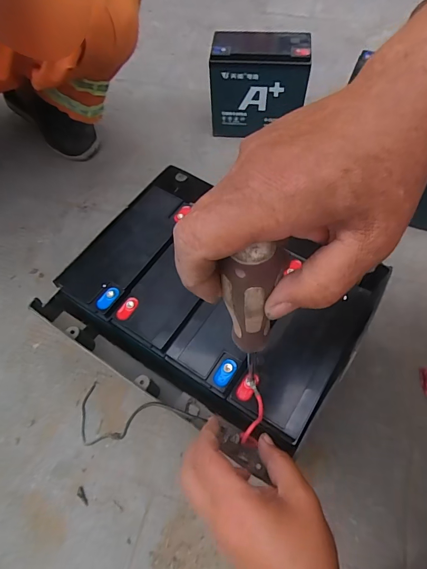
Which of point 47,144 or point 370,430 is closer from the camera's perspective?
point 370,430

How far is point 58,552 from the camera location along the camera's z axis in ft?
1.446

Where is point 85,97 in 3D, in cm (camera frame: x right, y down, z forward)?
(-22.3, -32.6, 62.1)

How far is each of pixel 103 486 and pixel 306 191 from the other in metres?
0.489

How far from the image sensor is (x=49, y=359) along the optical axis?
561 mm

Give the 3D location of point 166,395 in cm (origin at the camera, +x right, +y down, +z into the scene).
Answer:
(-5.4, 12.7, 40.8)

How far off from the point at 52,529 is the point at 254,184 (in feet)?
1.686

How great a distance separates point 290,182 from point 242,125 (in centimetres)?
70.7

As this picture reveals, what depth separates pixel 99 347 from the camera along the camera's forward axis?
0.443 m

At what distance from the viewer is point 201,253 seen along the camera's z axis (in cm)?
15.0

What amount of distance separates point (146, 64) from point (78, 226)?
57.2cm

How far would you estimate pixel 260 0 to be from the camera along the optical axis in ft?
3.696

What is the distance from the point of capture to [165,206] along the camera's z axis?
0.469 metres

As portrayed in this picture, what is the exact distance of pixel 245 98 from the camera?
721 millimetres

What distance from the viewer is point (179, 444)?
49.6cm

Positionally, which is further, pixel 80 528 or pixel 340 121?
pixel 80 528

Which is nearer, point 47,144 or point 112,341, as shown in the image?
point 112,341

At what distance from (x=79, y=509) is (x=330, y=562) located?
350 mm

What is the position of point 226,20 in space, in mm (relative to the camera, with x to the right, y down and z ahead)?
(43, -838, 1130)

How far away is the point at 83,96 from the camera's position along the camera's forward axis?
618 millimetres

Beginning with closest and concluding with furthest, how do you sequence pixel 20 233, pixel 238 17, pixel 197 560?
pixel 197 560
pixel 20 233
pixel 238 17

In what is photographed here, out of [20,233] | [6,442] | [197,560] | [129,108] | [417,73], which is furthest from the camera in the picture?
[129,108]

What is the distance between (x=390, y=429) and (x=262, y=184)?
490mm
